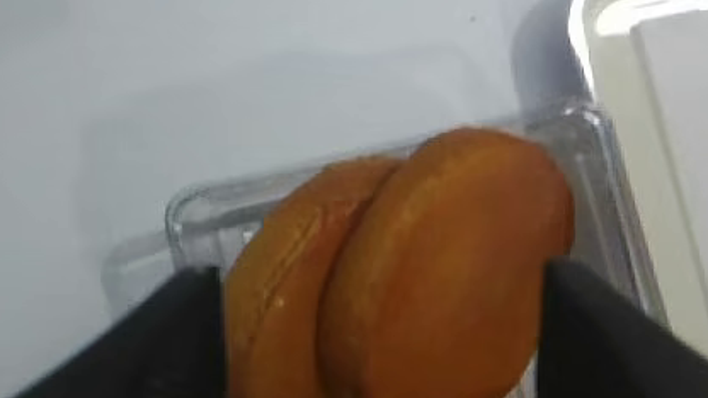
distance from fingertips to the tray near x=211, y=221:
6.9 inches
